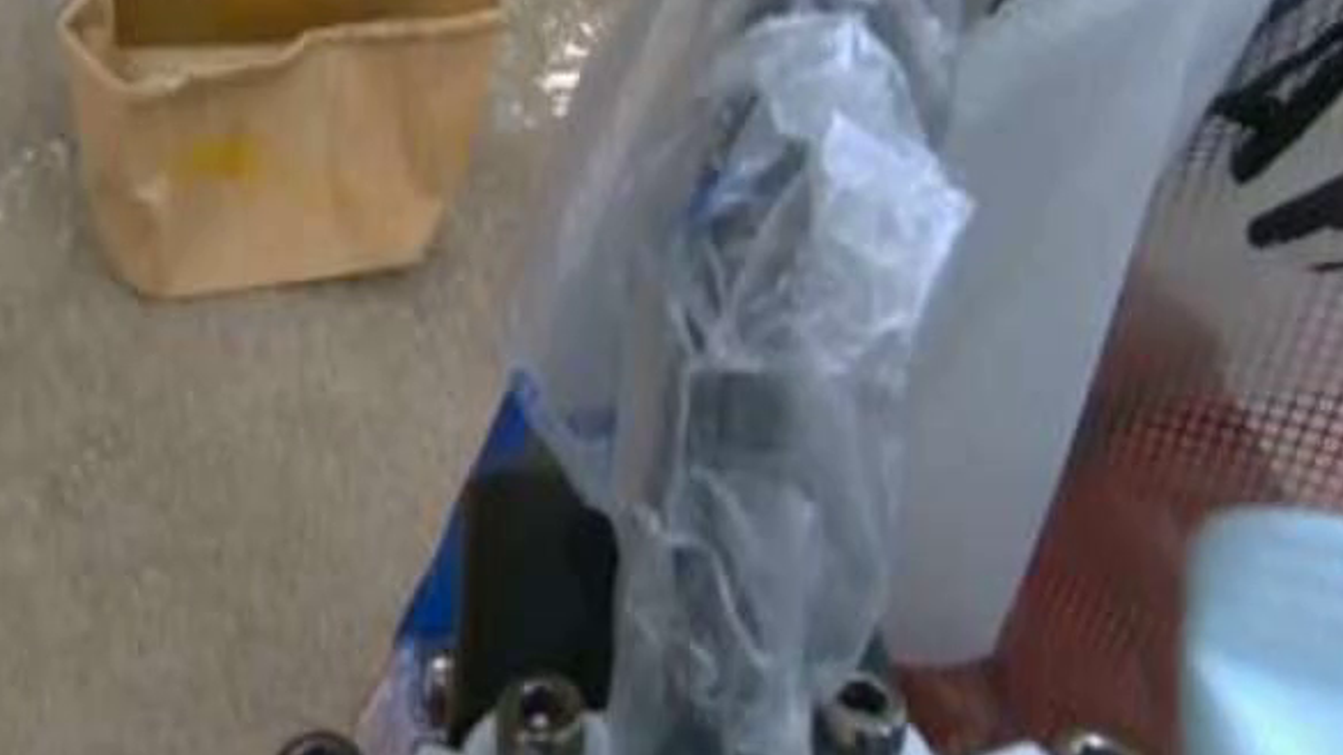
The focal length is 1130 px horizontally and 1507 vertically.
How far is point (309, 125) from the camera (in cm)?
45.0
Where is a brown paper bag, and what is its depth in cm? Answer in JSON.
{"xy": [284, 111], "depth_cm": 44.3}
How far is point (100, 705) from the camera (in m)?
0.39
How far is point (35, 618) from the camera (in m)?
0.39
